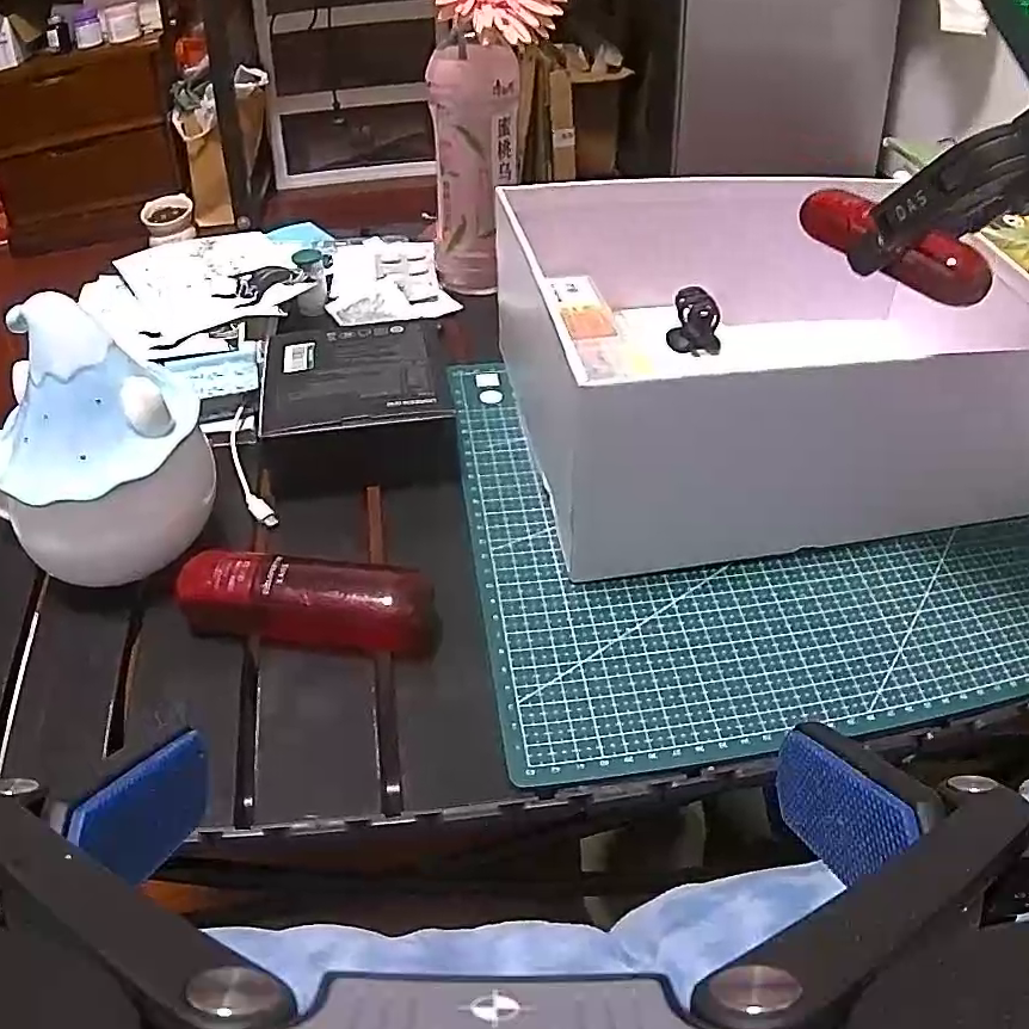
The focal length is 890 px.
The real width of the bottle located at (309, 603) is roughly 4 centimeters.
The estimated length of the bottle located at (309, 603) is 12 centimeters.
Comparing the bottle located at (309, 603) with the black clip located at (694, 306), the object at greater depth is the black clip.
The estimated depth of the white box located at (854, 408) from the camera is 36 centimeters.
